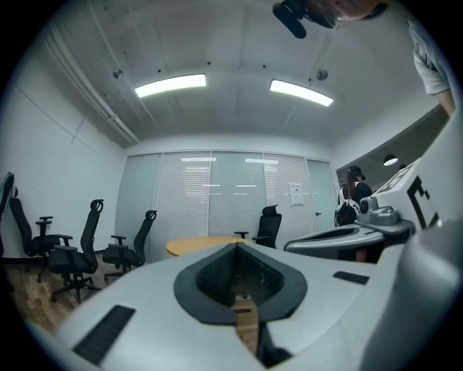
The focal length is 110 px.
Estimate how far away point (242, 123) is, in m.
2.418
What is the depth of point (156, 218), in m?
1.779
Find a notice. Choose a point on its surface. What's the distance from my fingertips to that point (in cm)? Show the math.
Where the fingertips would meet: pixel (240, 236), depth ≈ 11.0 cm
Notice: pixel (294, 193), depth ≈ 204.6 cm
Ahead = object depth − fingertip depth = 204.6 − 11.0 = 193.6 cm
Right of the fingertips ≈ 124.7 cm
Down from the fingertips ≈ 7.8 cm
Straight-line distance = √(ahead² + right² + down²) = √(193.6² + 124.7² + 7.8²) = 230.4 cm
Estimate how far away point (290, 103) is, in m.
2.122
